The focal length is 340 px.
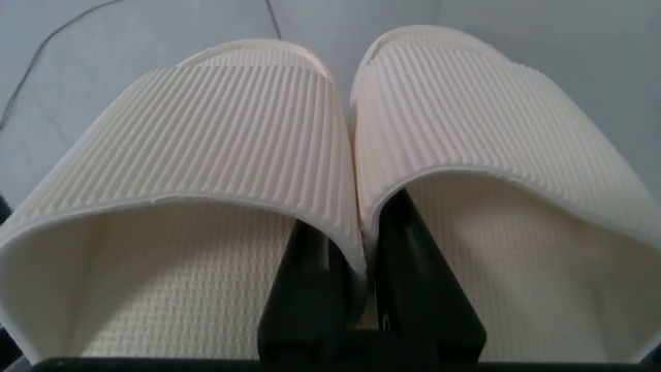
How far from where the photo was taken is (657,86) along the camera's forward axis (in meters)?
0.306

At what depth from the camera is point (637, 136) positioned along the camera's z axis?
29.5 centimetres

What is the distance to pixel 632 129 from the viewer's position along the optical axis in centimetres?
29.8

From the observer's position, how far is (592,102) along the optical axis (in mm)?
309
